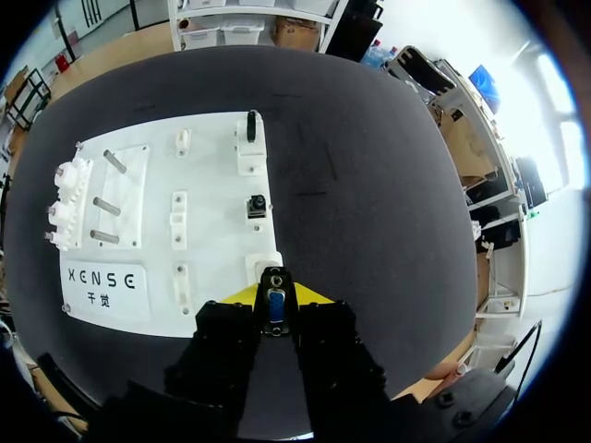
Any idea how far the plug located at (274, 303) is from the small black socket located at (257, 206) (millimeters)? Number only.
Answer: 92
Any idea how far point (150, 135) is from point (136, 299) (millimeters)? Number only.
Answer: 192
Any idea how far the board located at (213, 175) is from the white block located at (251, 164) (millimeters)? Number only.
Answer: 41
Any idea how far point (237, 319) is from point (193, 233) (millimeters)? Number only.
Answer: 124
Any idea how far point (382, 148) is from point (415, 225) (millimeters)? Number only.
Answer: 131
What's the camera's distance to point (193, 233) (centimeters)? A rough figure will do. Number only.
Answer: 17
